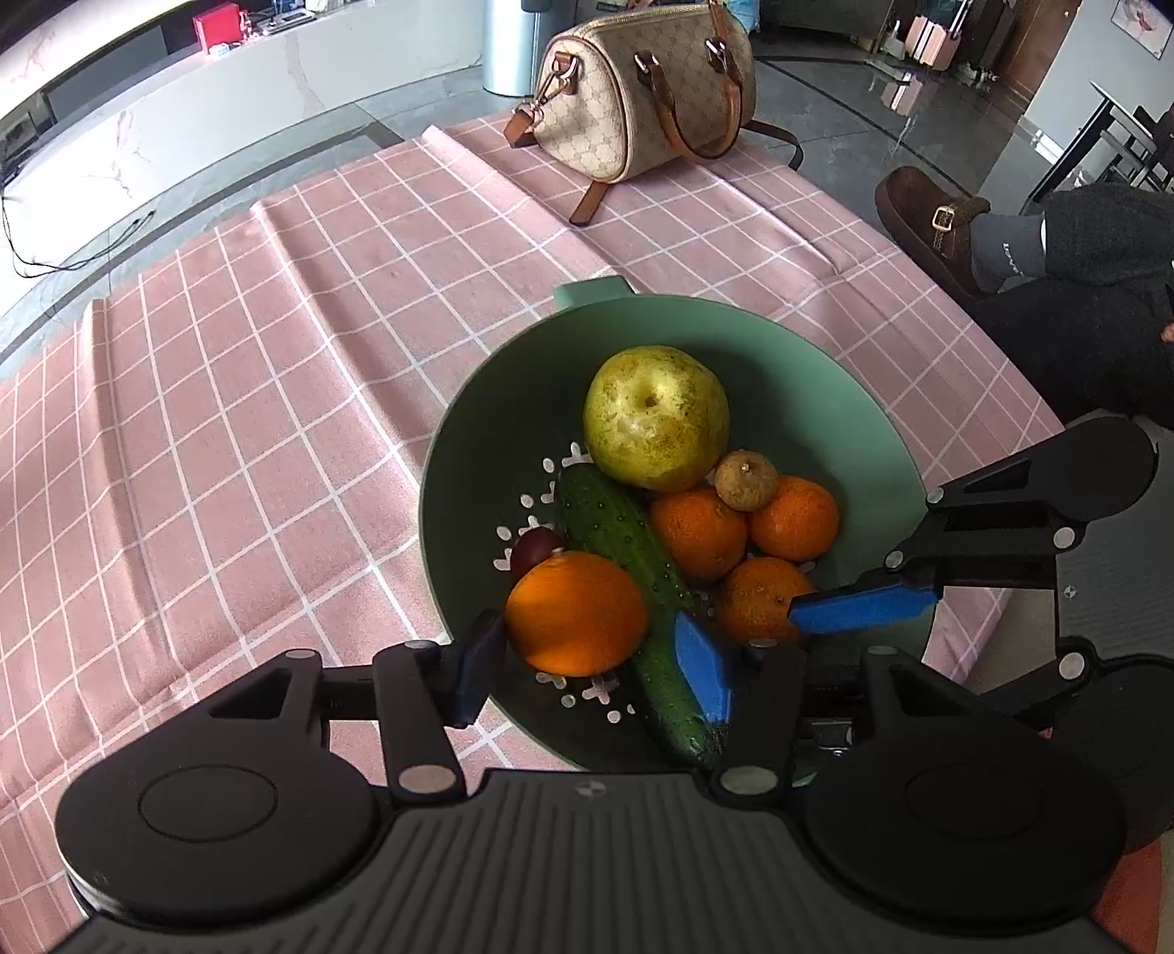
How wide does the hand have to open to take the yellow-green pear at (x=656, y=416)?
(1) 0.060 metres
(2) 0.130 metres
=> 1
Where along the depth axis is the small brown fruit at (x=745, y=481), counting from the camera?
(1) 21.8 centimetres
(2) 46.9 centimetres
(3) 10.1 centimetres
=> 1
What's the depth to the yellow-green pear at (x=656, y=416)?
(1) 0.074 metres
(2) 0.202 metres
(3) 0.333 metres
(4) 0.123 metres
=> 2
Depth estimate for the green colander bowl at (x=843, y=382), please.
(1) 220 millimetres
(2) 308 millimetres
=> 1
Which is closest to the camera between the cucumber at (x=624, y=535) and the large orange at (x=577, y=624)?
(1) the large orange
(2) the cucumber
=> 1
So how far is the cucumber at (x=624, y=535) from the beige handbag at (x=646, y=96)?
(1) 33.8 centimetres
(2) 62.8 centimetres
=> 1
